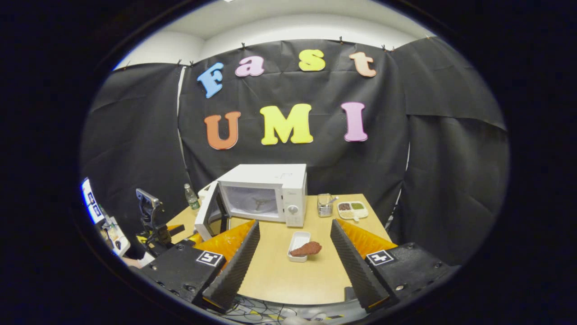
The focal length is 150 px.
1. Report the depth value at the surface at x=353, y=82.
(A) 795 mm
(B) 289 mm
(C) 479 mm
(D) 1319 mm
(A)
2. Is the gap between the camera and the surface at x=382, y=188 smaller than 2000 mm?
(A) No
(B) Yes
(B)
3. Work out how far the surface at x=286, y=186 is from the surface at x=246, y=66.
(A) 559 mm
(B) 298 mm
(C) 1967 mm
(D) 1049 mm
(D)
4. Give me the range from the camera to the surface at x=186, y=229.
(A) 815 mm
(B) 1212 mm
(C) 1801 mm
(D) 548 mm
(D)
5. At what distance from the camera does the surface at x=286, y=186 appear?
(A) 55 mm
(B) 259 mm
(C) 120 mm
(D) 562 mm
(D)
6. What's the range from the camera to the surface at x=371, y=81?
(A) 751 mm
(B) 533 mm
(A)
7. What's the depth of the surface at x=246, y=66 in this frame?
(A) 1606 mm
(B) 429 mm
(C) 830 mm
(C)
